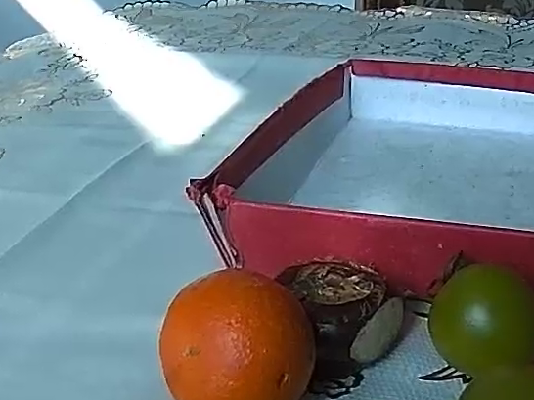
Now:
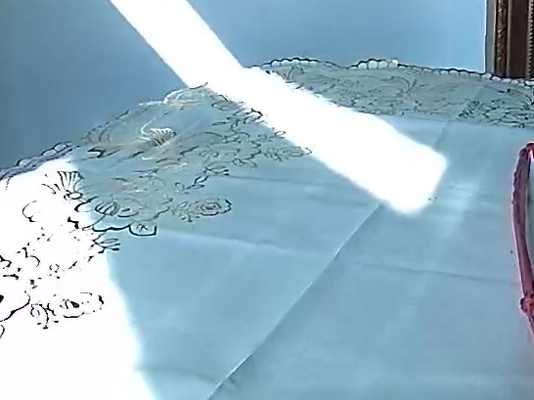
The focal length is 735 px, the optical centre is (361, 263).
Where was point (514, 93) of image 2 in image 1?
[357, 24]
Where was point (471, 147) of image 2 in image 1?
[276, 79]
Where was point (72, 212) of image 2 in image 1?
out of view
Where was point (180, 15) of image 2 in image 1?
out of view
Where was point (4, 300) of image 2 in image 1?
out of view
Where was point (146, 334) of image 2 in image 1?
out of view
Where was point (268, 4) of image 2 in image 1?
out of view
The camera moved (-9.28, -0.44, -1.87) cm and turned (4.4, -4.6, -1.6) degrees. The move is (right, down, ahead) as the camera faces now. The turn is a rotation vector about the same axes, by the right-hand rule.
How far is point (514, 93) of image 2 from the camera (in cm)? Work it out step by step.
In image 1: (357, 24)
Lens distortion: too large to triangulate
Depth ≈ 68.6 cm
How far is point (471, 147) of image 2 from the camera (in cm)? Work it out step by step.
In image 1: (276, 79)
Lens distortion: too large to triangulate
Depth ≈ 50.2 cm
